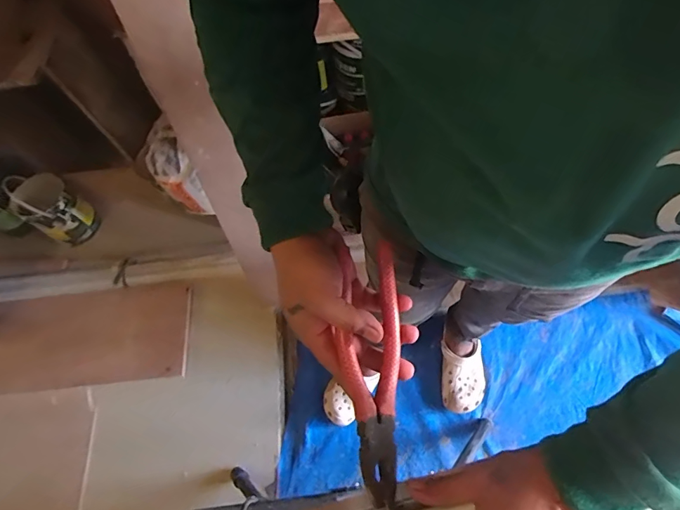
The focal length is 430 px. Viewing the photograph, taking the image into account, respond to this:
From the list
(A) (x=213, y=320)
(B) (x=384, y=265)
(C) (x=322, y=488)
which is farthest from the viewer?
(A) (x=213, y=320)

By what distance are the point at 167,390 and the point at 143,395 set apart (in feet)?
0.220

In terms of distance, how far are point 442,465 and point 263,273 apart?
728 mm

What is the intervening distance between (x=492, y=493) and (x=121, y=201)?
1737 mm

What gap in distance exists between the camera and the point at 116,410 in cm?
129.8

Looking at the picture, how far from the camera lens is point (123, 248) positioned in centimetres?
179.6

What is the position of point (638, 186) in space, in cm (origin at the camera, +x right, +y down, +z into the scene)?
(15.3, -3.5, 21.0)

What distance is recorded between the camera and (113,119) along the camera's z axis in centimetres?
146.9

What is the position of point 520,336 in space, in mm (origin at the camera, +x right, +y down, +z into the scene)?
(556, 249, 1282)

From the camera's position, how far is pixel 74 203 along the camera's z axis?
156.3 cm

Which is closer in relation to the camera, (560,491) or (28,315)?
(560,491)

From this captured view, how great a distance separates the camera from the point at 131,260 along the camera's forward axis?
1.529 metres

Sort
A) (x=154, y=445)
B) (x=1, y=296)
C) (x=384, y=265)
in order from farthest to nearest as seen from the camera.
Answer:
(x=1, y=296) → (x=154, y=445) → (x=384, y=265)

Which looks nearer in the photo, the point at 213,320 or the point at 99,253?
the point at 213,320

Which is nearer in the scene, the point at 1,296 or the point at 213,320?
the point at 213,320

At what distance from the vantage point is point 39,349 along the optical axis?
4.567 feet

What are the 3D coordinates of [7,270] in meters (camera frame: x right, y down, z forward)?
(-1.200, 0.057, 1.635)

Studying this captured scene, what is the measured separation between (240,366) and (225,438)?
0.684 feet

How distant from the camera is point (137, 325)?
135.8cm

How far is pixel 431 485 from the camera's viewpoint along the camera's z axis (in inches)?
13.93

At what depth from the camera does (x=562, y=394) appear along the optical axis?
3.926 ft

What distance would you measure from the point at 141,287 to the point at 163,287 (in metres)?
0.088

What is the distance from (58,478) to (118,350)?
390 millimetres
